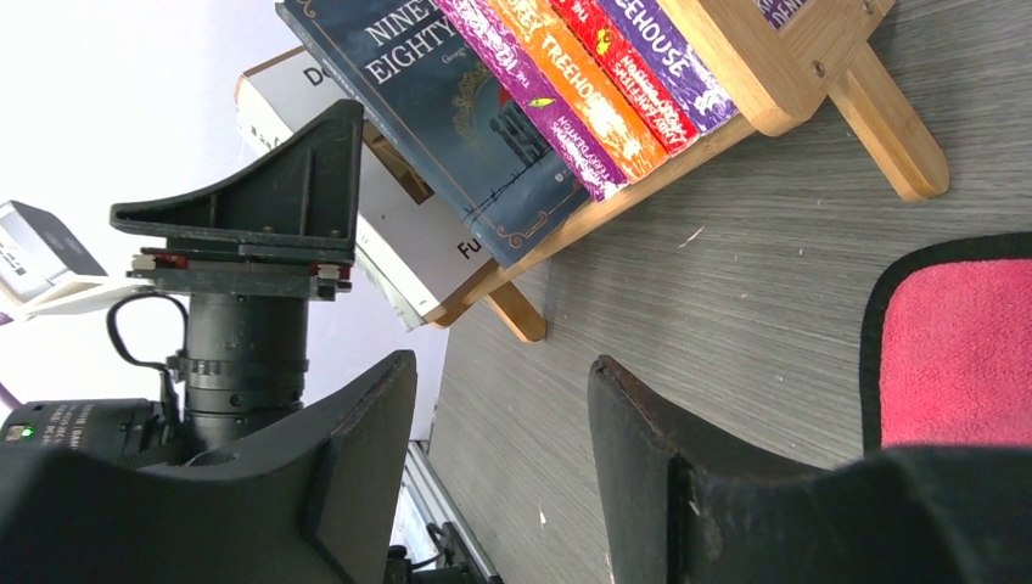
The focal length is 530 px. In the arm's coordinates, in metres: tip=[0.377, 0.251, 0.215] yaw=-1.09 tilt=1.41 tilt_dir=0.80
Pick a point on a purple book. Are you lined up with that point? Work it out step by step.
Purple book: pixel (488, 37)
Going straight down, the gripper lands at: (882, 405)
Error right in the image ≈ -0.038 m
Error up in the image ≈ 0.159 m
Image right, in the arm's axes = (cos(yaw), sin(yaw)) = (cos(-1.09), sin(-1.09)) = (0.462, -0.887)
Image up, in the arm's axes = (-sin(yaw), cos(yaw)) = (0.887, 0.462)
Move = error right × image right + error up × image up = -0.038 × (0.462, -0.887) + 0.159 × (0.887, 0.462) = (0.123, 0.107) m
Goal = tip + move = (0.377, 0.251) + (0.123, 0.107) = (0.500, 0.358) m
Length of the move = √(0.123² + 0.107²) = 0.163 m
Lined up (within 0.02 m)? 0.163 ≥ 0.02, so no
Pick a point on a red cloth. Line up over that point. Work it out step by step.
Red cloth: pixel (954, 392)
Going straight down, the gripper lands at: (882, 405)
Error right in the image ≈ 0.029 m
Error up in the image ≈ 0.001 m
Image right, in the arm's axes = (cos(yaw), sin(yaw)) = (cos(-1.09), sin(-1.09)) = (0.462, -0.887)
Image up, in the arm's axes = (-sin(yaw), cos(yaw)) = (0.887, 0.462)
Move = error right × image right + error up × image up = 0.029 × (0.462, -0.887) + 0.001 × (0.887, 0.462) = (0.014, -0.025) m
Goal = tip + move = (0.377, 0.251) + (0.014, -0.025) = (0.391, 0.226) m
Length of the move = √(0.014² + (-0.025)²) = 0.029 m
Lined up already (within 0.02 m)? 0.029 ≥ 0.02, so no
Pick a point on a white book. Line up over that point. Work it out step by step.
White book: pixel (418, 242)
Going straight down, the gripper lands at: (882, 405)
Error right in the image ≈ -0.212 m
Error up in the image ≈ 0.136 m
Image right, in the arm's axes = (cos(yaw), sin(yaw)) = (cos(-1.09), sin(-1.09)) = (0.462, -0.887)
Image up, in the arm's axes = (-sin(yaw), cos(yaw)) = (0.887, 0.462)
Move = error right × image right + error up × image up = -0.212 × (0.462, -0.887) + 0.136 × (0.887, 0.462) = (0.023, 0.251) m
Goal = tip + move = (0.377, 0.251) + (0.023, 0.251) = (0.400, 0.502) m
Length of the move = √(0.023² + 0.251²) = 0.252 m
Lined up already (within 0.02 m)? 0.252 ≥ 0.02, so no
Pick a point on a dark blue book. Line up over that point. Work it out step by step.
Dark blue book: pixel (388, 48)
Going straight down, the gripper lands at: (882, 405)
Error right in the image ≈ -0.121 m
Error up in the image ≈ 0.214 m
Image right, in the arm's axes = (cos(yaw), sin(yaw)) = (cos(-1.09), sin(-1.09)) = (0.462, -0.887)
Image up, in the arm's axes = (-sin(yaw), cos(yaw)) = (0.887, 0.462)
Move = error right × image right + error up × image up = -0.121 × (0.462, -0.887) + 0.214 × (0.887, 0.462) = (0.134, 0.206) m
Goal = tip + move = (0.377, 0.251) + (0.134, 0.206) = (0.511, 0.457) m
Length of the move = √(0.134² + 0.206²) = 0.246 m
Lined up already (within 0.02 m)? 0.246 ≥ 0.02, so no
